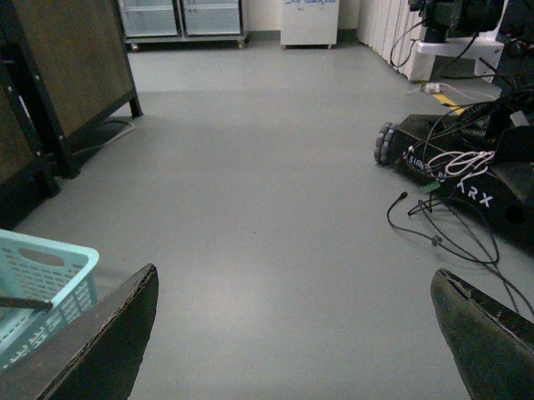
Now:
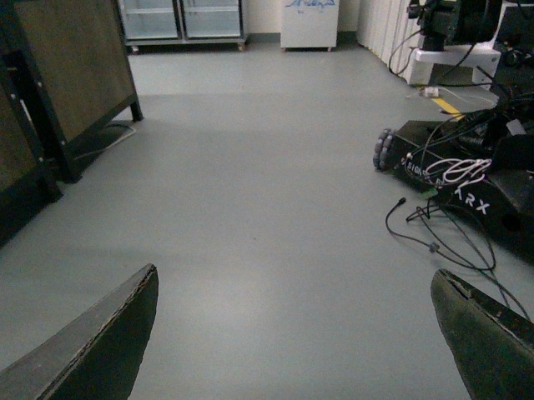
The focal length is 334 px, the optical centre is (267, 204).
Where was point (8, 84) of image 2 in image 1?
[5, 76]
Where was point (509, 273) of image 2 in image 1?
[513, 267]
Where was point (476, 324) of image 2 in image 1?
on the gripper
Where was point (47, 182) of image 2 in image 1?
[45, 177]
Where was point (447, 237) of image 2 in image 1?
[450, 230]
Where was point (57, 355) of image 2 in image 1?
on the gripper
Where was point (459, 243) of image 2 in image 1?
[461, 238]
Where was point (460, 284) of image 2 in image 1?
on the gripper
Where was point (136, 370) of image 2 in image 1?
on the gripper
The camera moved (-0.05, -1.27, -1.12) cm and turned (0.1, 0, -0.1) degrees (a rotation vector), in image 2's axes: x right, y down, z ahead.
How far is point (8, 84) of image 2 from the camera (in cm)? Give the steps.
In image 1: (5, 76)
Lens distortion: small
With the camera's turn undone = (5, 76) rotated by (-0.1, 0, 0.1) degrees = (5, 76)
Parallax in y = 76 − 84 = -8 px, too small to triangulate
Depth by eye ≈ 96.3 cm
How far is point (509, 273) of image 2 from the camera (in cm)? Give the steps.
In image 1: (513, 267)
Lens distortion: small
With the camera's turn undone = (513, 267) rotated by (-0.1, 0, 0.1) degrees = (513, 268)
Parallax in y = 268 − 273 = -5 px, too small to triangulate
Depth by eye ≈ 77.8 cm
